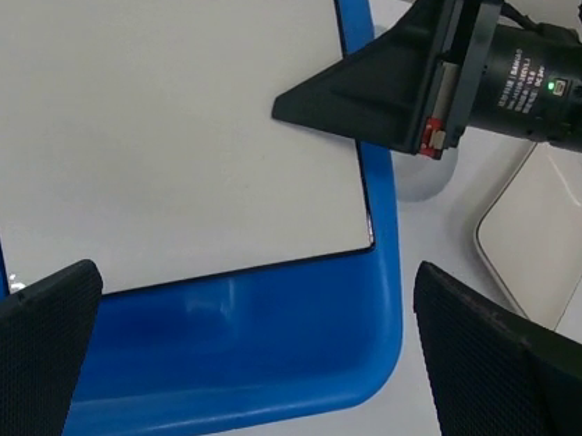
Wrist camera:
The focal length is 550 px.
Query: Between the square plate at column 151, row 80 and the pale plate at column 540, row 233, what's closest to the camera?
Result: the square plate
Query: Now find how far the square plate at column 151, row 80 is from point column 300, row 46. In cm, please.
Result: ~8.5 cm
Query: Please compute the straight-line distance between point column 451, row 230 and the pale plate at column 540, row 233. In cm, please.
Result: ~16.1 cm
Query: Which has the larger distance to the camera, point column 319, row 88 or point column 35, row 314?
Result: point column 319, row 88
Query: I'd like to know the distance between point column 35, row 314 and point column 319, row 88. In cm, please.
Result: ~22.5 cm
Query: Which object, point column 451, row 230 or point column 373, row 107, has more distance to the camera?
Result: point column 451, row 230
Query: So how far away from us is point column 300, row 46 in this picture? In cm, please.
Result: ~30.6 cm
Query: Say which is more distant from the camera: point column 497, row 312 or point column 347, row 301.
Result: point column 347, row 301
